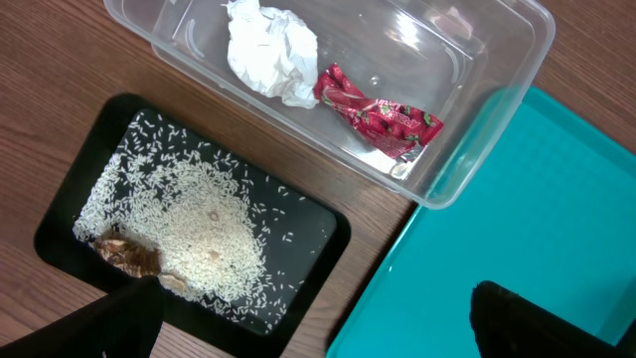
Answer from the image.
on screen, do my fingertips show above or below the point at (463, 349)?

above

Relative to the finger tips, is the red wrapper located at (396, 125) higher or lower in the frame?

higher

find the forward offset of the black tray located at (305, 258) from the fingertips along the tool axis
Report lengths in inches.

8.6

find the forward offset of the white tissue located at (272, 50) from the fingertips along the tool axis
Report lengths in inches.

10.1

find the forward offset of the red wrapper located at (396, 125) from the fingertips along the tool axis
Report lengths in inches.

9.0

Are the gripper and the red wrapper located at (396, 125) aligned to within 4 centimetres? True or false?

false

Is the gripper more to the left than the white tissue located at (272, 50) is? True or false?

false

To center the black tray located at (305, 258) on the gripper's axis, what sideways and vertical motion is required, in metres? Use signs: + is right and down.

-0.016, 0.168

